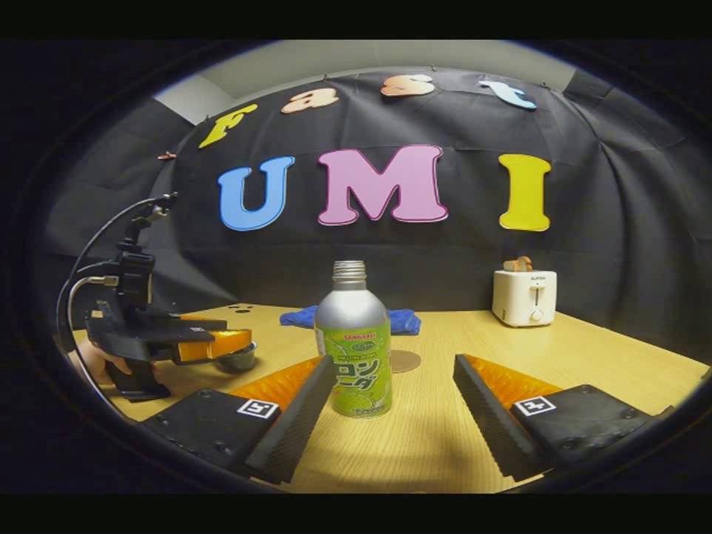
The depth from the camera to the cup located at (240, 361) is 0.292 m.
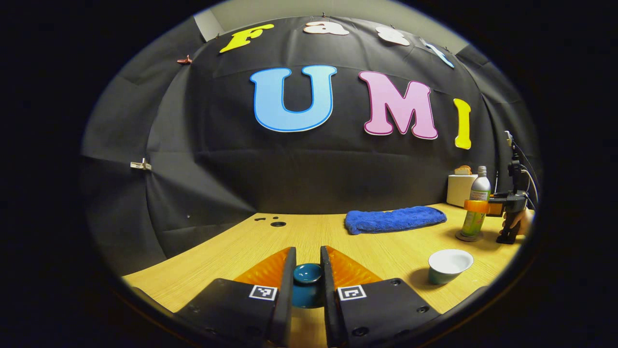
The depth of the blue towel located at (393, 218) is 0.449 m.
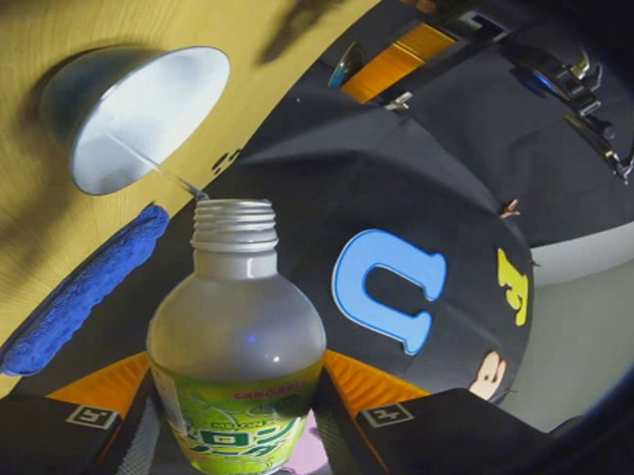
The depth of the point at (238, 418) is 0.080 m.
